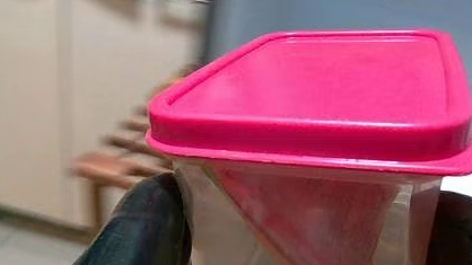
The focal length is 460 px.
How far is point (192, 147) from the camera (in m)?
0.084
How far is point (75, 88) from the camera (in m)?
0.946
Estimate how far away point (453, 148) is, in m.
0.071
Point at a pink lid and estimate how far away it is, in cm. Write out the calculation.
Position in the image: (314, 100)
Edges: (150, 102), (471, 102)
Apparent size = 471 − 150 = 321 px
Physical size ≈ 5.9 cm
Depth = focal length × physical size ÷ apparent size = 460 × 5.9 ÷ 321 = 8.5 cm
